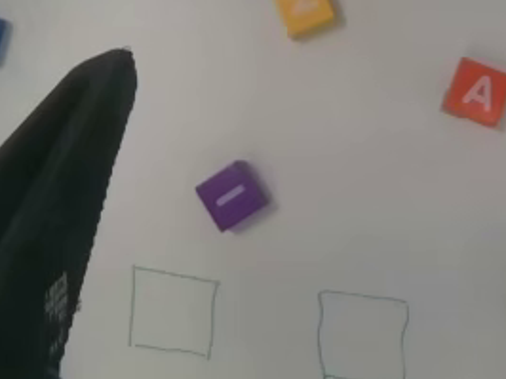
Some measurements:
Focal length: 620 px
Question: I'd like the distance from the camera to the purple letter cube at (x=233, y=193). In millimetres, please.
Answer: 344 mm

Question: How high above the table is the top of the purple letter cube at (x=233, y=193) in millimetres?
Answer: 16 mm

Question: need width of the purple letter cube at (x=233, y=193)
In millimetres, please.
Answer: 31 mm

